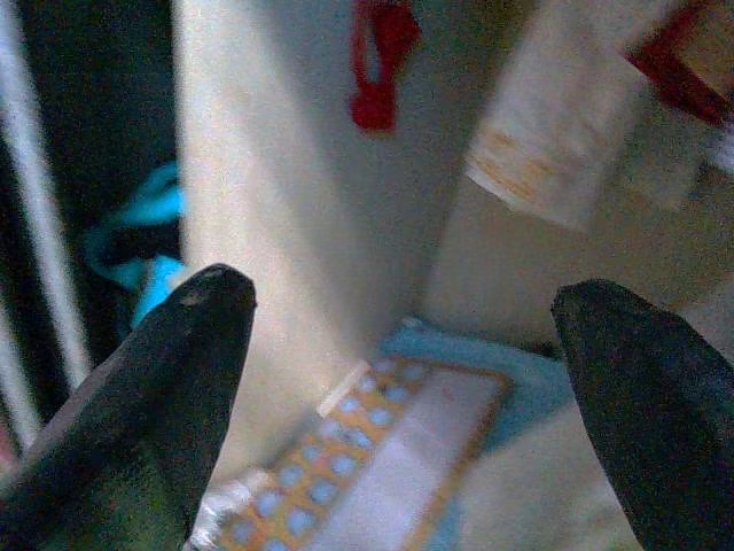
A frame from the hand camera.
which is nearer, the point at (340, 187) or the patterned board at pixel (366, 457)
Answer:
The point at (340, 187) is the nearer one.
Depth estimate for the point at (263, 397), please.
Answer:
The depth is 55.7 cm.
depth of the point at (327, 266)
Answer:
About 51.8 cm.
